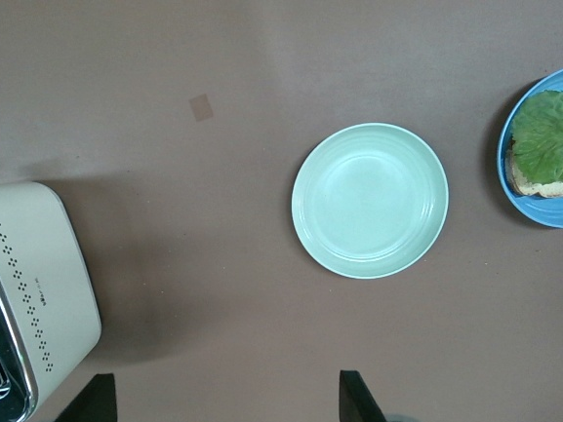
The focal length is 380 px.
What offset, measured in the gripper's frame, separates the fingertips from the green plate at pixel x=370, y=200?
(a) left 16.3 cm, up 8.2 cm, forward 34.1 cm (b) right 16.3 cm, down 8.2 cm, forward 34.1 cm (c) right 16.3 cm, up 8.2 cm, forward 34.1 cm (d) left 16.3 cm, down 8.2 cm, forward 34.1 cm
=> c
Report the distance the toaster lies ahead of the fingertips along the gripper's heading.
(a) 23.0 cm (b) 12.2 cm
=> a
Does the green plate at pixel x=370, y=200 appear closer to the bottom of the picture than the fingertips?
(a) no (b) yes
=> a
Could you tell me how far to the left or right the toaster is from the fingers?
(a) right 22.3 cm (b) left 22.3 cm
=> b
